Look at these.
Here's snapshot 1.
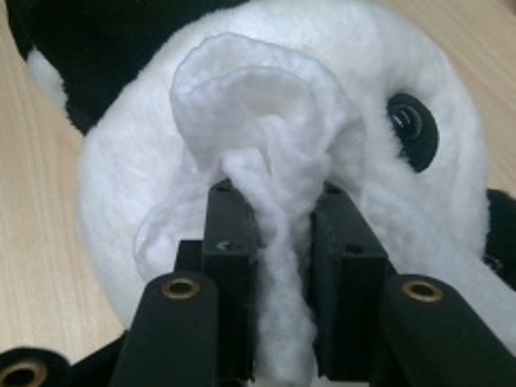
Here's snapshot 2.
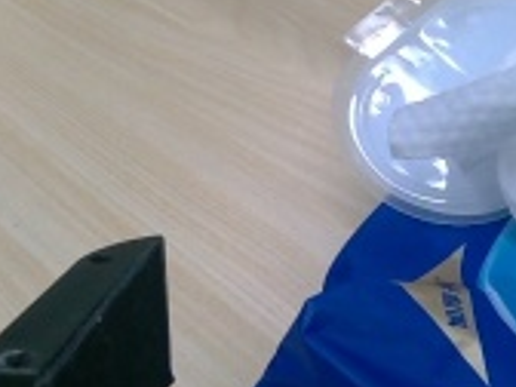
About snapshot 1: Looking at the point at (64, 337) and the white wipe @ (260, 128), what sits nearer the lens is the white wipe @ (260, 128).
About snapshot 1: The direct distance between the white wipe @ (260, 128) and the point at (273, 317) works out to 38 mm.
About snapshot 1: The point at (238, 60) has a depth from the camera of 95 mm.
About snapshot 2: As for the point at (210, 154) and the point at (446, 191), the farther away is the point at (210, 154).
